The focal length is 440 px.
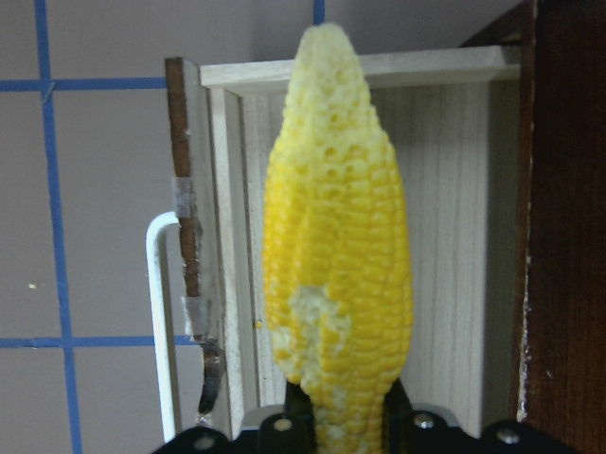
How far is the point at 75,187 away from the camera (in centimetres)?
40.1

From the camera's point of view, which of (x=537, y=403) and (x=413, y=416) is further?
(x=537, y=403)

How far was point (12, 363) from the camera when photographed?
1.393 ft

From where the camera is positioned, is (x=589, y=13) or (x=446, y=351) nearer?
(x=589, y=13)

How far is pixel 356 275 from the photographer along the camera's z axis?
0.115 m

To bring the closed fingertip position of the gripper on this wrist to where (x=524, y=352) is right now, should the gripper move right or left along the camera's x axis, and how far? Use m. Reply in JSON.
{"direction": "right", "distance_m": 0.089}

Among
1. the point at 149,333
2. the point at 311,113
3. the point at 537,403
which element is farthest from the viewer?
the point at 149,333

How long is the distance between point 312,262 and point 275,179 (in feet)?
0.082

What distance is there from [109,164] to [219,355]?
232 mm

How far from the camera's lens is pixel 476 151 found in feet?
0.925

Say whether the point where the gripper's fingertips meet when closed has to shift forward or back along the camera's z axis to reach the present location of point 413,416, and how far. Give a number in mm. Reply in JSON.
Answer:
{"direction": "back", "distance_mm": 43}

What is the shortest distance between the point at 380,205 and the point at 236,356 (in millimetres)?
186

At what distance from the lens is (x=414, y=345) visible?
30.3 centimetres

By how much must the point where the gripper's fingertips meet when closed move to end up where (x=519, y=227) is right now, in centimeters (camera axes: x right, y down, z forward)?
(8.6, -5.8, 4.3)

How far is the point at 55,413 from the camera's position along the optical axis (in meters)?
0.432

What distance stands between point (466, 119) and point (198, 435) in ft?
0.803

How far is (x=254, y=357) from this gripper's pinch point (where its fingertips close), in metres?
0.153

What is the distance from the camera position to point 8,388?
42.8 centimetres

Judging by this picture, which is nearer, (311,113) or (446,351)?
(311,113)

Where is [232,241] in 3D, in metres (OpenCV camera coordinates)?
(-0.043, 0.008, 0.258)

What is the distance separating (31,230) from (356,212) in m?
0.397

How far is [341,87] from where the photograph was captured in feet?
0.362

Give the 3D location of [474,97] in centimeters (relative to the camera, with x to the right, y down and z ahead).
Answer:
(10.7, -8.3, 27.6)

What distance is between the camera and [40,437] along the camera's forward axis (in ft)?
1.430

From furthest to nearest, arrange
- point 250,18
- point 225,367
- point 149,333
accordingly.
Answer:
point 149,333 > point 250,18 > point 225,367

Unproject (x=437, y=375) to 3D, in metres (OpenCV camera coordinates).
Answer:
(0.092, 0.102, 0.306)

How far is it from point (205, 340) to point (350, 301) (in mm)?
145
